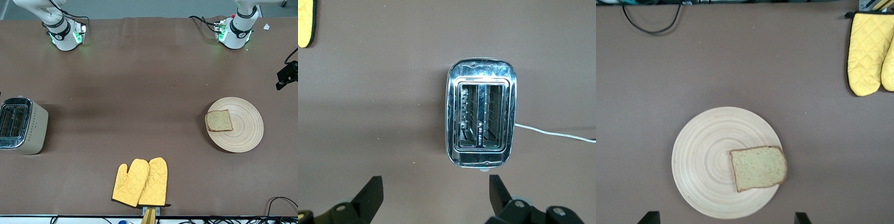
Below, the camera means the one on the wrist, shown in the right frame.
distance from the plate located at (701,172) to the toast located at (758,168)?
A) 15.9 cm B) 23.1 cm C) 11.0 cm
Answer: A
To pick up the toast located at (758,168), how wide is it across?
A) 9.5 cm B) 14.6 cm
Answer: B
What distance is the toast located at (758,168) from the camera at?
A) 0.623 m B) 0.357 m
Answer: A
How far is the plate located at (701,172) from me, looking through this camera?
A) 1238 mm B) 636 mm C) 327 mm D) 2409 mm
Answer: B
